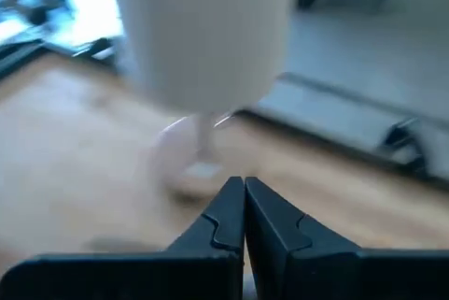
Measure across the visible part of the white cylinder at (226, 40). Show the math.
True size ≈ 12.7 cm
Endpoints: (128, 40), (284, 40)
Size in pixels = 284 − 128 = 156 px
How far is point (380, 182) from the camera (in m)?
0.419
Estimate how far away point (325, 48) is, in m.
2.375
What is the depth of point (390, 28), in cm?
261.7
